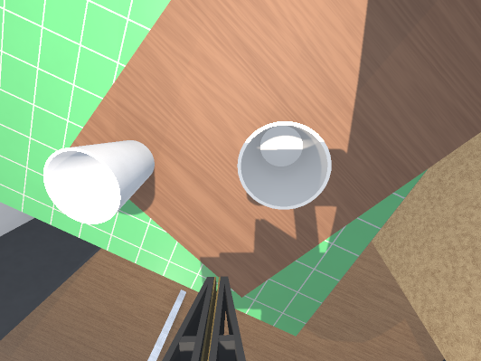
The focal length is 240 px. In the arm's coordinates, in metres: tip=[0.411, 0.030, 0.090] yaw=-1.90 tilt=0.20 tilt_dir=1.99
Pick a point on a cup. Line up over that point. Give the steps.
Cup: pixel (284, 165)
Spot straight below the gripper: (253, 167)
Gap right in the picture: about 0.033 m
Gap up in the picture: about -0.012 m
Picture right, in the arm's axes = (cos(yaw), sin(yaw)) = (cos(-1.90), sin(-1.90)) = (-0.323, -0.946)
Picture up, in the arm's axes = (-sin(yaw), cos(yaw)) = (0.946, -0.323)
Move = gap right * picture right + gap up * picture up = 0.033 * (-0.323, -0.946) + (-0.012) * (0.946, -0.323) = (-0.022, -0.027) m
Goal = tip + move = (0.411, 0.030) + (-0.022, -0.027) = (0.389, 0.003) m
Length of the move = sqrt((-0.022)^2 + (-0.027)^2) = 0.035 m
Already lined up (within 0.02 m)? 0.035 >= 0.02, so no
